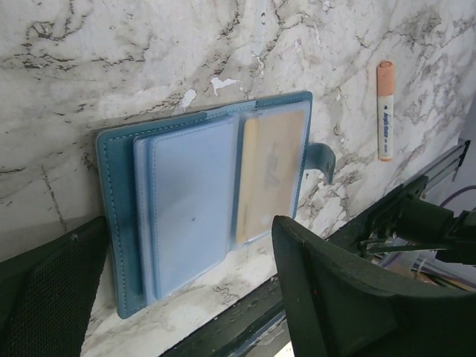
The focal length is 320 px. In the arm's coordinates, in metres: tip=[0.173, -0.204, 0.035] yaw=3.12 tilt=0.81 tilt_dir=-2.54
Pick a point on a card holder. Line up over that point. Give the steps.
Card holder: pixel (146, 275)
Spot straight below the gripper: (169, 209)
Gap right in the image ≈ -0.015 m
Gap up in the image ≈ -0.033 m
Image right, in the arm's axes = (cos(yaw), sin(yaw)) = (cos(3.12), sin(3.12)) = (-1.000, 0.022)
Image up, in the arm's axes = (-sin(yaw), cos(yaw)) = (-0.022, -1.000)
Move = gap right * image right + gap up * image up = -0.015 * (-1.000, 0.022) + (-0.033) * (-0.022, -1.000) = (0.016, 0.033) m
Target = tip + move = (0.173, -0.204) + (0.016, 0.033) = (0.189, -0.171) m
Distance to move = sqrt(0.016^2 + 0.033^2) = 0.037 m
Lined up before moving (within 0.02 m)? 0.037 >= 0.02, so no
